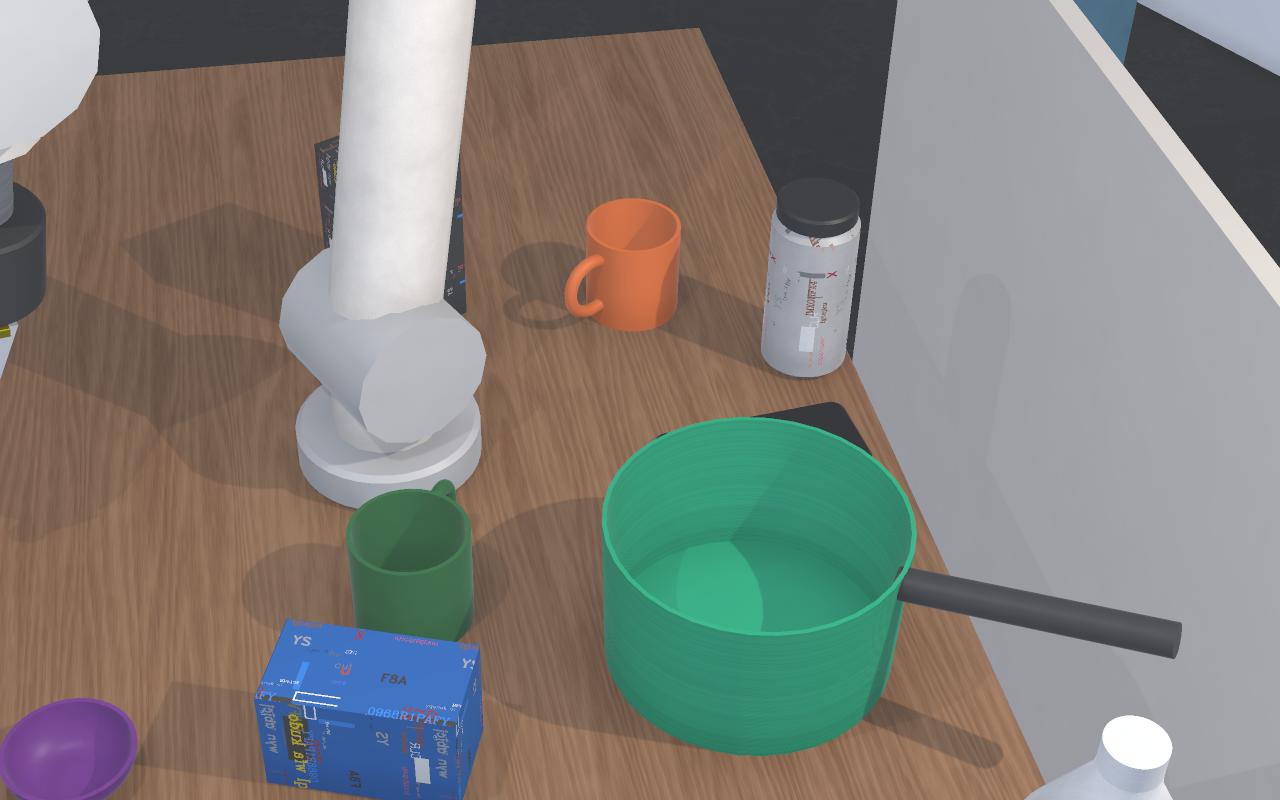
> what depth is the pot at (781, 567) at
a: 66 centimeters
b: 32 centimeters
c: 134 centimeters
c: 134 centimeters
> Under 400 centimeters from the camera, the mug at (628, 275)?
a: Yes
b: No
a: Yes
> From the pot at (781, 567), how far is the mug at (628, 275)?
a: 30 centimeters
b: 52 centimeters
a: 30 centimeters
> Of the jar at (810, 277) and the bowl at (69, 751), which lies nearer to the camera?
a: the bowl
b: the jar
a: the bowl
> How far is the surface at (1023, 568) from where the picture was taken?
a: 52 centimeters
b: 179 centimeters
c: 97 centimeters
b: 179 centimeters
